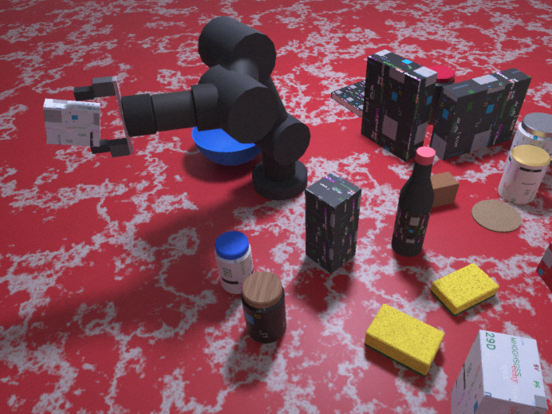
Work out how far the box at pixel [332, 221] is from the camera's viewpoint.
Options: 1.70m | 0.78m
0.78m
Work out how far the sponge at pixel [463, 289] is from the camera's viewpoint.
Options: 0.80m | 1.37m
0.80m
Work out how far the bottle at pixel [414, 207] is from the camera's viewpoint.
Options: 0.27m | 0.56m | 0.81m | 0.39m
0.81m
